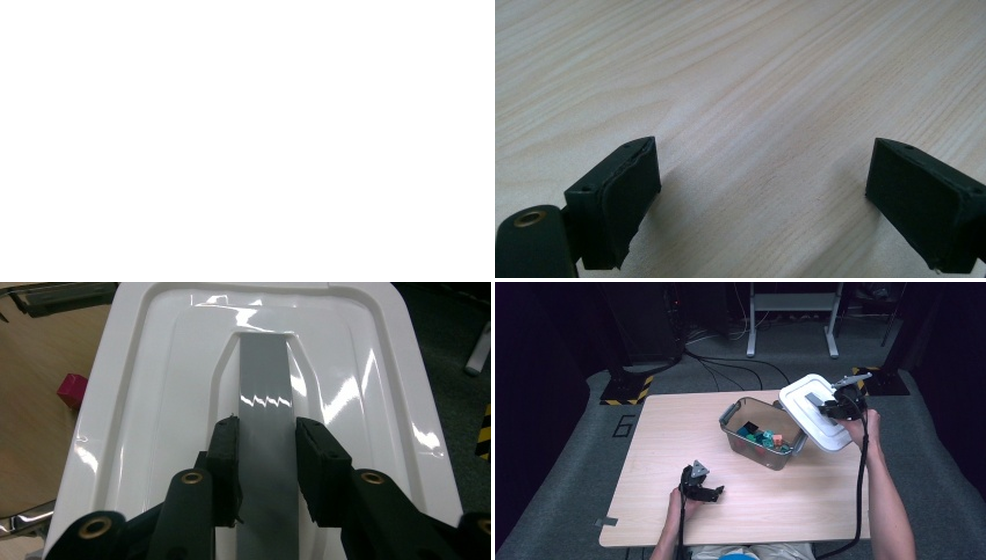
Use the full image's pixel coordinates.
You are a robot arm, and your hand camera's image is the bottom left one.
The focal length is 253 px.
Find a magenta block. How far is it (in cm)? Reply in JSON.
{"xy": [72, 390], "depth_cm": 29.8}
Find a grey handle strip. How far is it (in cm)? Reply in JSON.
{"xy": [263, 408], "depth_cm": 11.3}
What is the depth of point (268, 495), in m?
0.093
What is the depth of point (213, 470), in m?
0.074
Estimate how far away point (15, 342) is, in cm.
38.0
